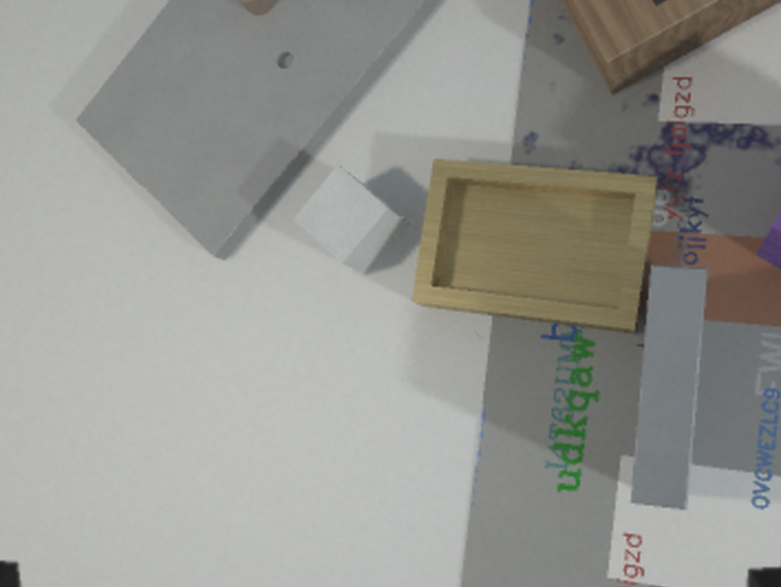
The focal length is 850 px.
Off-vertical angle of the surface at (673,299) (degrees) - 90°
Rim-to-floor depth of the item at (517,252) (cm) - 1.0 cm
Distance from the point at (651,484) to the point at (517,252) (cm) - 11.8 cm
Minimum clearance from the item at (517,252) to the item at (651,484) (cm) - 0.4 cm
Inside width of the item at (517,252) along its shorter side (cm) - 4.6 cm
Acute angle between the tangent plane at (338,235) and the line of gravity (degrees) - 90°
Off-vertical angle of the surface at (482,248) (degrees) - 90°
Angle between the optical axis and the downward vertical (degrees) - 20°
